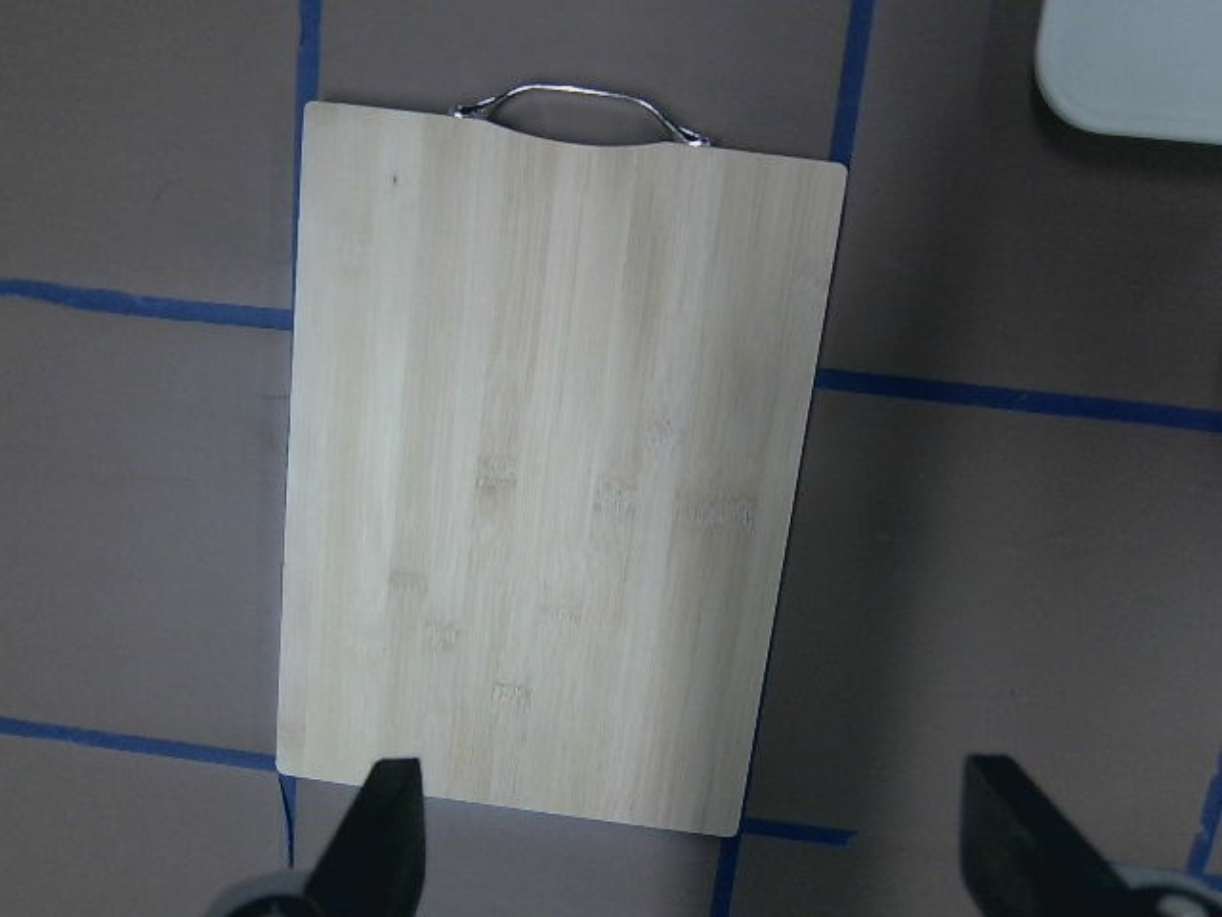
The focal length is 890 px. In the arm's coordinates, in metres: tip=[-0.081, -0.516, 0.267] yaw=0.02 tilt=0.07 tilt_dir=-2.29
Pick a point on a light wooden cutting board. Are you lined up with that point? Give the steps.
Light wooden cutting board: at (558, 339)
Spot straight below the gripper: (673, 489)
Offset right in the picture ≈ -0.053 m
Offset up in the picture ≈ 0.072 m
Picture right, in the arm's axes = (cos(yaw), sin(yaw)) = (cos(0.02), sin(0.02)) = (1.000, 0.020)
Picture up, in the arm's axes = (-sin(yaw), cos(yaw)) = (-0.020, 1.000)
Move = offset right × picture right + offset up × picture up = -0.053 × (1.000, 0.020) + 0.072 × (-0.020, 1.000) = (-0.054, 0.071) m
Goal = tip + move = (-0.081, -0.516) + (-0.054, 0.071) = (-0.135, -0.445) m
Length of the move = √((-0.054)² + 0.071²) = 0.089 m
Lined up (within 0.02 m)? 0.089 ≥ 0.02, so no
